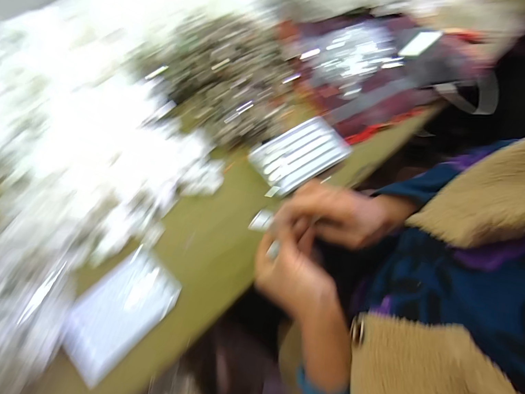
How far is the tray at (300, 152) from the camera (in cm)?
45.3
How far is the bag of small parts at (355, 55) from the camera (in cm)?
55.3
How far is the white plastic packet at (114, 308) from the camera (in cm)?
36.4
